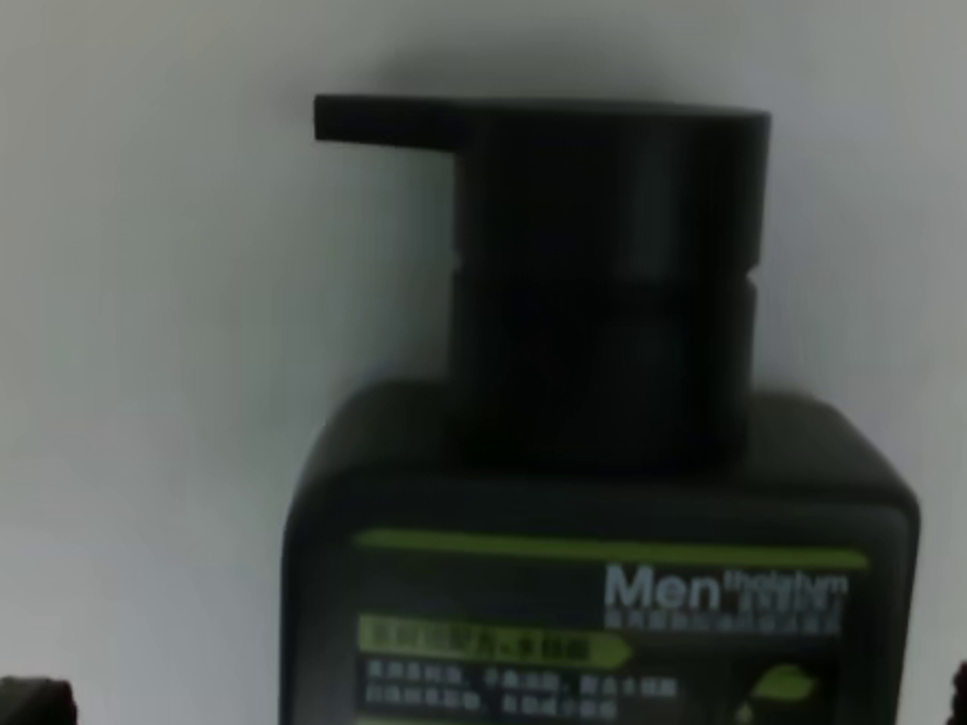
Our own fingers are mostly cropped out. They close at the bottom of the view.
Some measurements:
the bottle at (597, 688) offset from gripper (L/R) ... 0.9 cm right
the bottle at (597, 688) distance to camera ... 13.4 cm
